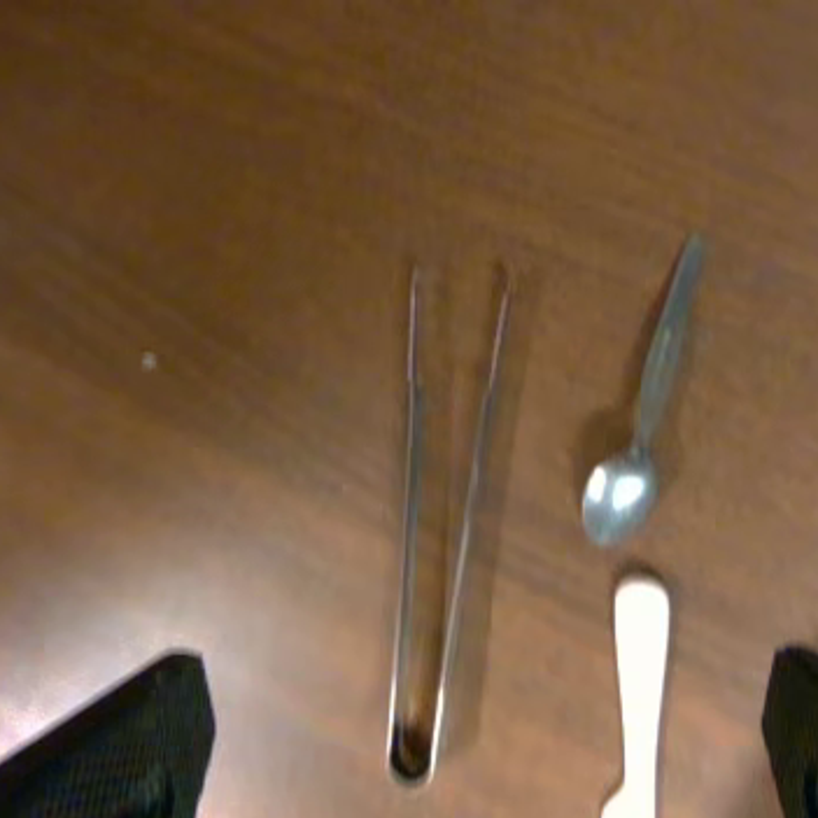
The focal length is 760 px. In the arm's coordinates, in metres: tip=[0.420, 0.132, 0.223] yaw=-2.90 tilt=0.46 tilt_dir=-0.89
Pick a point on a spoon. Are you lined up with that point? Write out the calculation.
Spoon: at (618, 502)
Spot straight below the gripper: (603, 482)
Error right in the picture ≈ 0.006 m
Error up in the picture ≈ -0.008 m
Picture right, in the arm's axes = (cos(yaw), sin(yaw)) = (cos(-2.90), sin(-2.90)) = (-0.971, -0.239)
Picture up, in the arm's axes = (-sin(yaw), cos(yaw)) = (0.239, -0.971)
Move = error right × picture right + error up × picture up = 0.006 × (-0.971, -0.239) + (-0.008) × (0.239, -0.971) = (-0.008, 0.006) m
Target = tip + move = (0.420, 0.132) + (-0.008, 0.006) = (0.412, 0.138) m
Length of the move = √((-0.008)² + 0.006²) = 0.010 m
Lined up (within 0.02 m)? 0.010 < 0.02, so yes
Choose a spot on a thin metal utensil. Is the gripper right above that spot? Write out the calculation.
Thin metal utensil: at (411, 746)
Spot straight below the gripper: (603, 482)
Error right in the picture ≈ -0.088 m
Error up in the picture ≈ -0.128 m
Picture right, in the arm's axes = (cos(yaw), sin(yaw)) = (cos(-2.90), sin(-2.90)) = (-0.971, -0.239)
Picture up, in the arm's axes = (-sin(yaw), cos(yaw)) = (0.239, -0.971)
Move = error right × picture right + error up × picture up = -0.088 × (-0.971, -0.239) + (-0.128) × (0.239, -0.971) = (0.055, 0.145) m
Target = tip + move = (0.420, 0.132) + (0.055, 0.145) = (0.475, 0.277) m
Length of the move = √(0.055² + 0.145²) = 0.155 m
Lined up (within 0.02 m)? 0.155 ≥ 0.02, so no
